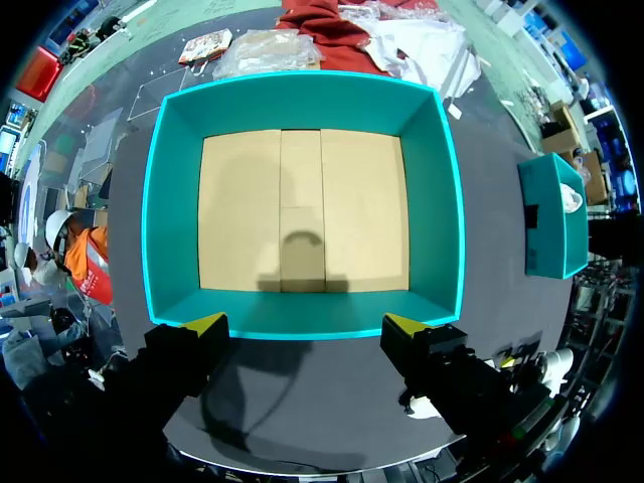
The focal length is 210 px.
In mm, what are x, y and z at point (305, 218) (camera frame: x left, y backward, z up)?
(12, -329, 32)

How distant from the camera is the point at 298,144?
1.078 feet

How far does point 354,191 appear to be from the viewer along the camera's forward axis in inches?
13.02

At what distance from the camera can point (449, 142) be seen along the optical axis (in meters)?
0.198

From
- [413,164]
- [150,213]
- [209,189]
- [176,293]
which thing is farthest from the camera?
[209,189]

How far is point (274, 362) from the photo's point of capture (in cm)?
33.3

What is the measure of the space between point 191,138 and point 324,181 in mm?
236

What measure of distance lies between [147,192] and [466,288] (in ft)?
1.807

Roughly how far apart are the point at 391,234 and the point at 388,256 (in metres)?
0.035

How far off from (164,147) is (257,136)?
15.9cm

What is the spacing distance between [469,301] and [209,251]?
0.508 meters

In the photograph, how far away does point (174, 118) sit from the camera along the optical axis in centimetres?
22.2

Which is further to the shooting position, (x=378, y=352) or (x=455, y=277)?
(x=378, y=352)

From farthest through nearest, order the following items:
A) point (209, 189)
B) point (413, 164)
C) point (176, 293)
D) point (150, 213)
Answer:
1. point (209, 189)
2. point (413, 164)
3. point (176, 293)
4. point (150, 213)

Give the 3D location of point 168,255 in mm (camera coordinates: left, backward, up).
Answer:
(195, -239, -21)

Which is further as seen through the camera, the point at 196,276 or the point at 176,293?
the point at 196,276

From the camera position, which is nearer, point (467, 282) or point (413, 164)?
point (413, 164)

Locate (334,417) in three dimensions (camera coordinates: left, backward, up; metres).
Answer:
(-0.046, -0.336, -0.379)

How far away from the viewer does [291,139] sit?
1.077ft

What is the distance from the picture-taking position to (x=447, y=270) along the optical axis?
0.223 m

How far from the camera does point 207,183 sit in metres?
0.324

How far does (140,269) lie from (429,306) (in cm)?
51.2

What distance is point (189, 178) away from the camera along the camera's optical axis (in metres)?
0.293
